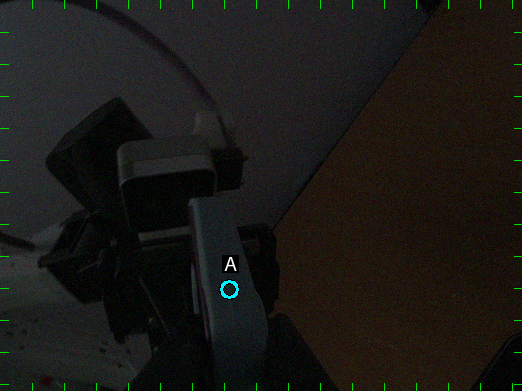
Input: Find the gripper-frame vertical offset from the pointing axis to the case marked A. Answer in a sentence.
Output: Moving 0.7 inches up aligns it.
